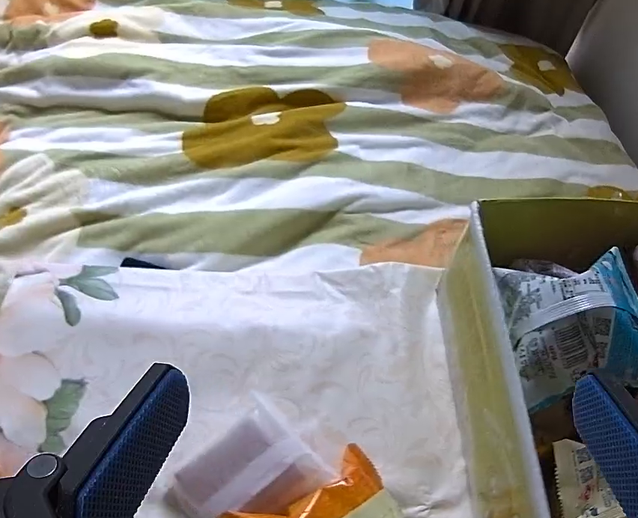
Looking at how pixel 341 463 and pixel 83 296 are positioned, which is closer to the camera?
pixel 341 463

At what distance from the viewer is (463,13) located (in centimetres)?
123.5

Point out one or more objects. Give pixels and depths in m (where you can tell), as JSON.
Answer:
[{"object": "yellow-green cardboard box", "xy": [496, 441], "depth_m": 0.261}, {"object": "clear-wrapped purplish packet", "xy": [241, 463]}, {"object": "green-striped flowered quilt", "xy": [204, 132], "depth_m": 0.775}, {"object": "pale floral cloth", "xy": [308, 321], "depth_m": 0.396}]

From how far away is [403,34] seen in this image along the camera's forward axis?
1043 millimetres

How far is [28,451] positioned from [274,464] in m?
0.206

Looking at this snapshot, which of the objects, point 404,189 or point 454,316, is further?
point 404,189

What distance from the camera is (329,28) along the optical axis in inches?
37.97

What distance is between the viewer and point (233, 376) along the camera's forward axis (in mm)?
357

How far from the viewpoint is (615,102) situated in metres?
1.104

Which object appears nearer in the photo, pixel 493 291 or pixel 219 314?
pixel 493 291

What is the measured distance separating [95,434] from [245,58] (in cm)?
92.7

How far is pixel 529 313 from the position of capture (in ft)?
0.884

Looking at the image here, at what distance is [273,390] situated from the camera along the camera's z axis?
13.90 inches

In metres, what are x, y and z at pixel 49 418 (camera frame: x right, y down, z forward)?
(-0.224, 0.129, 0.314)

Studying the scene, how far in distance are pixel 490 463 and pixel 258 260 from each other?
0.432 m

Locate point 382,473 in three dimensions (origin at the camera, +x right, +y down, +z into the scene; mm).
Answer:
(44, 163, 319)

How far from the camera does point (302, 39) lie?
36.67 inches

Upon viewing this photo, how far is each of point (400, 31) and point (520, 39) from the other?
0.430 metres
